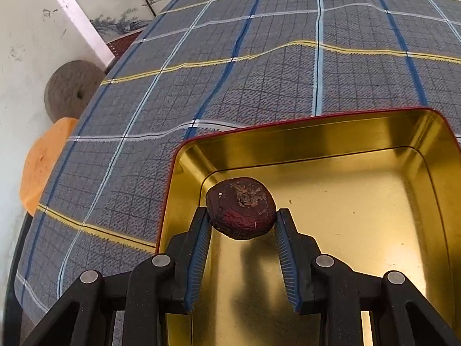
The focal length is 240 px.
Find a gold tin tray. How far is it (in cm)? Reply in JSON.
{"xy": [382, 189], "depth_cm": 14.7}
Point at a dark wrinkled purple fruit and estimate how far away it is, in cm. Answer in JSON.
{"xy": [241, 207], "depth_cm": 10.8}
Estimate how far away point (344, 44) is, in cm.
23.4
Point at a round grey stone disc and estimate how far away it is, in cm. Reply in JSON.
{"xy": [70, 89], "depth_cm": 115.3}
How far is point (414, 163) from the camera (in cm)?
14.6
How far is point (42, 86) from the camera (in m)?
1.035
